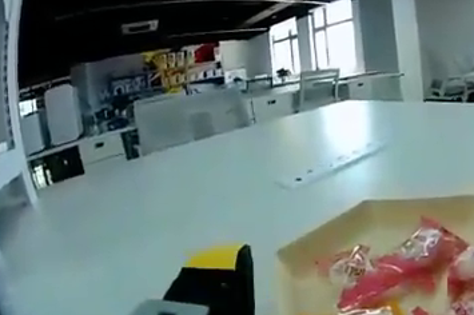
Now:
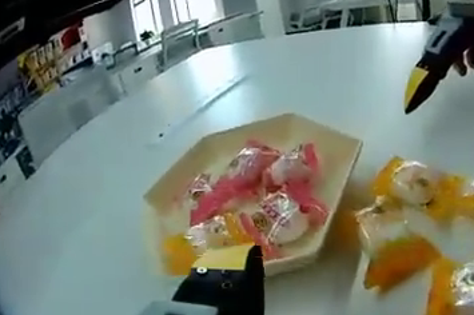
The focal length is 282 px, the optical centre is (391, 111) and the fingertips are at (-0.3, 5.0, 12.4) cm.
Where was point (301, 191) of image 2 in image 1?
out of view
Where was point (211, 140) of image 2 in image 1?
[372, 206]
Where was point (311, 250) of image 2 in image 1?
out of view
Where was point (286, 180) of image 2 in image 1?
out of view
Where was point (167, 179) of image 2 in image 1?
[311, 240]
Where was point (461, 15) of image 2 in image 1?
out of view
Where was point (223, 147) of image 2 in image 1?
[384, 216]
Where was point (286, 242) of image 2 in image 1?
out of view
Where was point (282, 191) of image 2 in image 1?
out of view
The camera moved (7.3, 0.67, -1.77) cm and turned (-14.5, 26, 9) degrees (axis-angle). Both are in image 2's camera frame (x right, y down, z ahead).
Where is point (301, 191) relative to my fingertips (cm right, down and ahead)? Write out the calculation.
Same point in image 1: out of view, so can't triangulate
Depth by eye ≈ 19.8 cm
Right of the camera ≈ -6.8 cm
Down from the camera ≈ 6.0 cm
Offset = (right, down, depth) - fingertips = (-6.8, 6.0, 19.8) - (-0.3, 5.0, 12.4) = (-6.5, 1.0, 7.4) cm
Would closing now pinch that exact spot? no
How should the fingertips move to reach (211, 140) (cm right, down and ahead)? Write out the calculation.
Same point in image 1: (372, 206)
Lens distortion: too large to triangulate
Depth by eye ≈ 26.7 cm
Right of the camera ≈ -20.1 cm
Down from the camera ≈ 3.2 cm
Offset = (right, down, depth) - fingertips = (-20.1, 3.2, 26.7) - (-0.3, 5.0, 12.4) = (-19.8, -1.8, 14.3) cm
Would closing now pinch that exact spot? no
